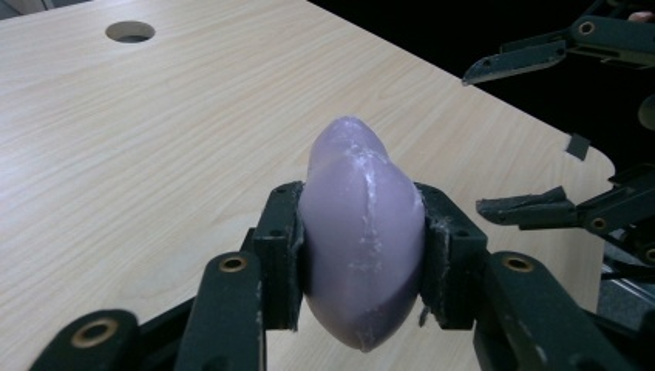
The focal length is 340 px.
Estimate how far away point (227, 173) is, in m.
0.276
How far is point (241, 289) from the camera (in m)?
0.063
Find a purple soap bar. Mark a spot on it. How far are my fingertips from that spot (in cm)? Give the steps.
Where the fingertips would meet: pixel (356, 207), depth ≈ 11.4 cm
Purple soap bar: pixel (362, 212), depth ≈ 7.3 cm
Forward = object depth − fingertip depth = 7.3 − 11.4 = -4.1 cm
Right of the fingertips ≈ -0.2 cm
Down from the fingertips ≈ -0.2 cm
Distance = √(forward² + right² + down²) = √((-4.1)² + (-0.2)² + (-0.2)²) = 4.1 cm
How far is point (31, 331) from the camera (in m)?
0.180
